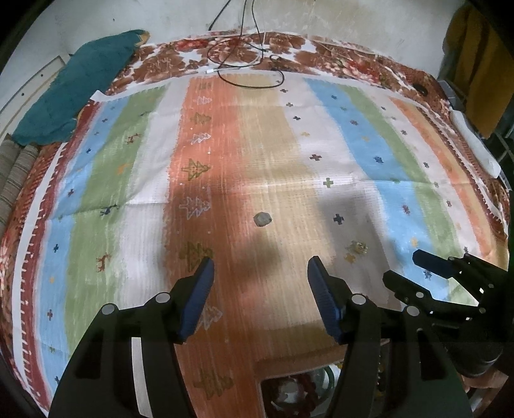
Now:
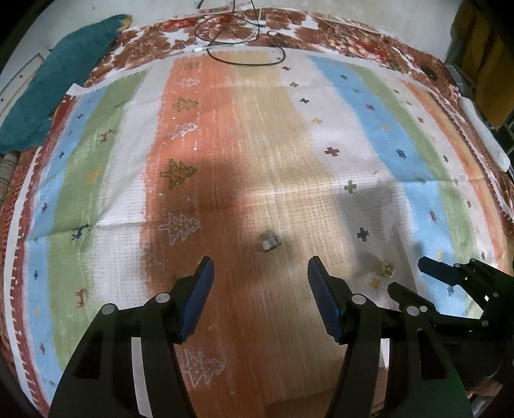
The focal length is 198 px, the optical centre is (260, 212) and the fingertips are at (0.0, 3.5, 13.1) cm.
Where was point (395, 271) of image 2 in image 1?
[368, 250]
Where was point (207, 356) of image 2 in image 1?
[208, 304]
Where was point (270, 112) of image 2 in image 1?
[268, 126]
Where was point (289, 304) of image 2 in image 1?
[277, 271]
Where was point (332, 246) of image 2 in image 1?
[312, 226]
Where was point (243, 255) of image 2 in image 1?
[242, 228]
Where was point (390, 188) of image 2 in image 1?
[363, 184]
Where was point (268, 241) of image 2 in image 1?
[261, 219]
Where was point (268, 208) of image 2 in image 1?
[262, 196]
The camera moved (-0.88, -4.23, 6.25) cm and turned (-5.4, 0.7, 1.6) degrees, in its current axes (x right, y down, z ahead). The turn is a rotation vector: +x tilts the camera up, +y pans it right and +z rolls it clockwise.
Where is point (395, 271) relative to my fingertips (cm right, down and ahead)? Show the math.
Same point in image 1: (368, 250)
Lens distortion: too large to triangulate
Depth by eye: about 17.8 cm
Right of the camera: about 15.2 cm
Down from the camera: about 6.7 cm
Offset = (right, down, depth) - fingertips = (15.2, 6.7, 17.8) - (0.0, 3.5, 13.1) = (15.2, 3.2, 4.7) cm
Would the fingertips close on that exact spot? no
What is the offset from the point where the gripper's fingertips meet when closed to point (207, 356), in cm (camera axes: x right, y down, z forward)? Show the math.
Same point in image 1: (208, 304)
Lens distortion: too large to triangulate
Depth by eye: about 13.2 cm
Right of the camera: about -4.6 cm
Down from the camera: about 12.4 cm
Offset = (right, down, depth) - fingertips = (-4.6, 12.4, 13.2) - (0.0, 3.5, 13.1) = (-4.6, 8.9, 0.1) cm
Would the fingertips close on that exact spot? no
